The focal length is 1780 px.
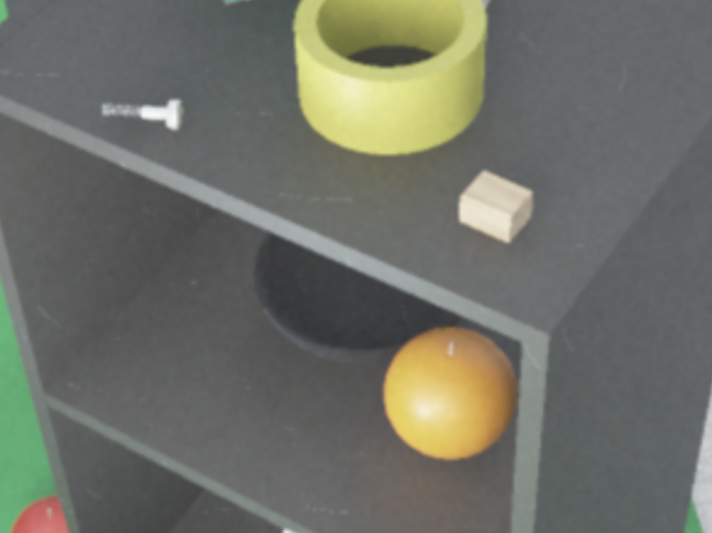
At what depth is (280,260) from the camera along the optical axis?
1221 millimetres

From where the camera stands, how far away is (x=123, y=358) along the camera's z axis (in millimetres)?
1195

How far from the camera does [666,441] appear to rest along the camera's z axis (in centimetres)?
115.3

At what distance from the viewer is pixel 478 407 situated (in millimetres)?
1079

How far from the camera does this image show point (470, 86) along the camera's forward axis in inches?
36.31

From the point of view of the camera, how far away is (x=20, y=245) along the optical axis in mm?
1088

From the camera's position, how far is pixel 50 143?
1074mm

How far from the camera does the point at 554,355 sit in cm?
85.7

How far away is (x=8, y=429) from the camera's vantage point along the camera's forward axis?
4.989ft
